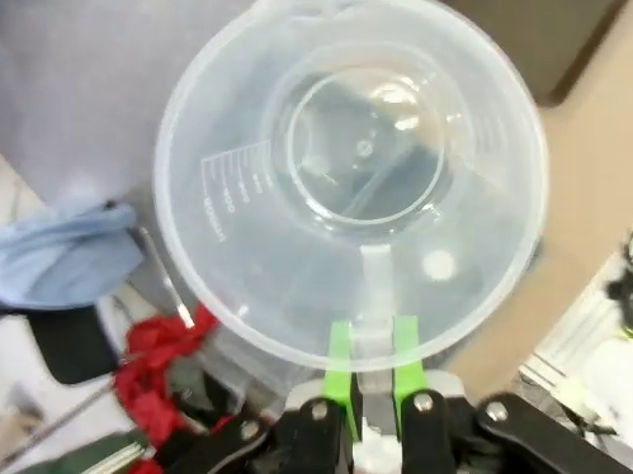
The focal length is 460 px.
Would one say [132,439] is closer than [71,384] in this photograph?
Yes

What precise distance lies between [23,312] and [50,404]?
110.5 cm

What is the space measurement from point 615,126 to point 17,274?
1548 millimetres

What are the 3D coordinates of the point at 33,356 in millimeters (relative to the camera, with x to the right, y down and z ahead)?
(-1592, 681, 2195)

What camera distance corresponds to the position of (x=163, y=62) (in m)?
1.674

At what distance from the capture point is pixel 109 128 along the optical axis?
1783mm

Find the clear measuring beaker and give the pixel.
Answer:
[352,157]

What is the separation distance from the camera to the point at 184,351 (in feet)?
5.676

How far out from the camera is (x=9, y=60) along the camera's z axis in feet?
6.178

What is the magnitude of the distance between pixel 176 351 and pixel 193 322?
0.548 feet

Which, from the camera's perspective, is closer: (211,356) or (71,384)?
(71,384)

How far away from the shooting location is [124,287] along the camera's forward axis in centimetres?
192.1

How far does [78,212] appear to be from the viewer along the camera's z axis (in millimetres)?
1501

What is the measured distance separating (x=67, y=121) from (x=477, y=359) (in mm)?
1935

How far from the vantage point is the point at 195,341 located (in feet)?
5.842

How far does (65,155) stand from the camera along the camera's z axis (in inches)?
73.69

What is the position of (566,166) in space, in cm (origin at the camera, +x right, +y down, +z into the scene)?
(37.1, -10.3, 61.1)

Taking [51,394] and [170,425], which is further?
[51,394]
